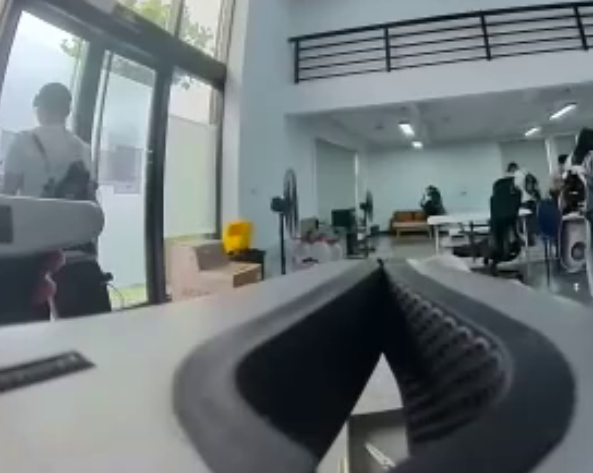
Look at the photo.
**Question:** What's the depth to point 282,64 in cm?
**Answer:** 447

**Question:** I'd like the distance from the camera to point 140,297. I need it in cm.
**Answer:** 319

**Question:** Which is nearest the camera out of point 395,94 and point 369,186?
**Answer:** point 395,94

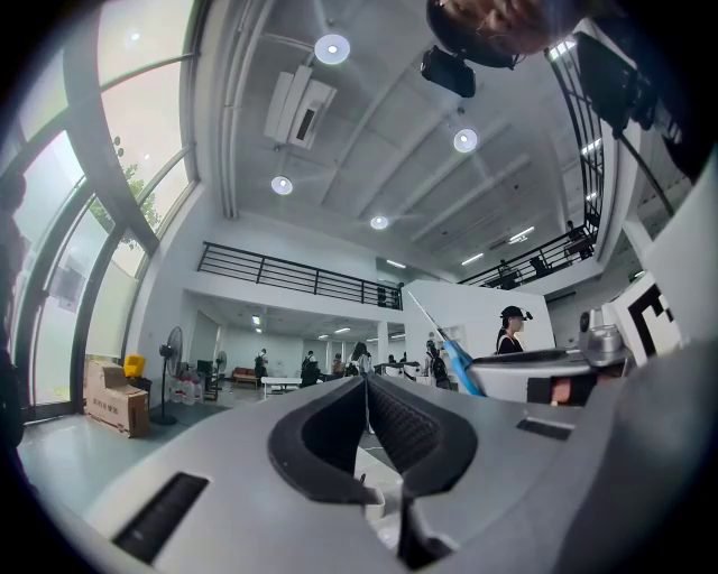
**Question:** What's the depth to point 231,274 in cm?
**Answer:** 348

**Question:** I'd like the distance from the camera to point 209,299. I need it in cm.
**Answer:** 397

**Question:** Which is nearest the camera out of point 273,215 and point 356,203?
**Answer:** point 273,215

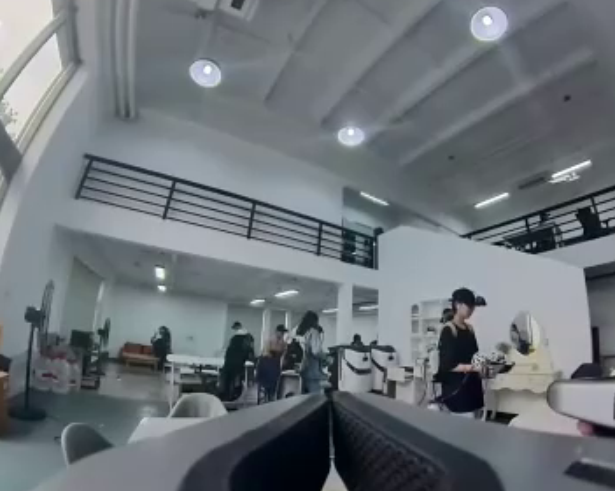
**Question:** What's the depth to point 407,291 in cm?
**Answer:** 476

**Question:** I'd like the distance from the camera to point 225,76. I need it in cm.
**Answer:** 472

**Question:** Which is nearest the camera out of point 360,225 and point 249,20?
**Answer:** point 249,20

